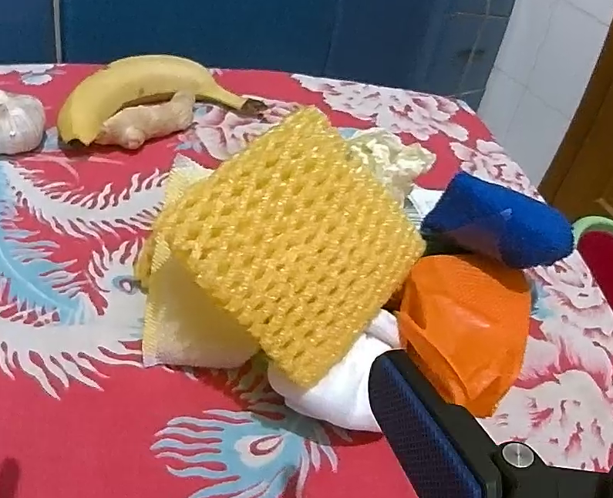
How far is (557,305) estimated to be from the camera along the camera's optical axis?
0.30 meters

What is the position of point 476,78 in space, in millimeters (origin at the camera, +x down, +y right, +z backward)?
(-468, 519, -1262)

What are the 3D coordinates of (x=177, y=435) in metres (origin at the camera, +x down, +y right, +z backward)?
(0.079, -0.050, -0.182)

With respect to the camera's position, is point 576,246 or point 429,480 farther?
point 576,246

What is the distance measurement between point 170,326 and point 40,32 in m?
0.44

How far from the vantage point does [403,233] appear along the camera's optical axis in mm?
189

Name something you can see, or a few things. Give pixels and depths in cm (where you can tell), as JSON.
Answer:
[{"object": "white wad", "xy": [327, 386], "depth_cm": 17.9}, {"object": "bench", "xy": [28, 497], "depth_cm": 14.3}, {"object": "white garlic bulb", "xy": [8, 123], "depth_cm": 25.3}, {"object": "yellow foam fruit net", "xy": [291, 244]}, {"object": "yellow banana", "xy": [137, 85], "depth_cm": 33.1}, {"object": "orange foam net", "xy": [465, 328]}]

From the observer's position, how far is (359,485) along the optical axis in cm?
18.8

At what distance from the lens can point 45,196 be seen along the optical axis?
0.26 metres

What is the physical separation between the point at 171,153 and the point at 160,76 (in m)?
0.08

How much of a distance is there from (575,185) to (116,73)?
51.67 inches

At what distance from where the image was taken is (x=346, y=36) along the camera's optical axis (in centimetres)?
78.8

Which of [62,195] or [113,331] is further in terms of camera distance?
[62,195]

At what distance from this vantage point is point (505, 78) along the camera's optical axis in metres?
1.30

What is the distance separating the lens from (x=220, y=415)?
19.4 cm

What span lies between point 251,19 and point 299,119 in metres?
0.54

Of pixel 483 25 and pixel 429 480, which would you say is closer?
pixel 429 480

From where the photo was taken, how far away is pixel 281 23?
670 mm
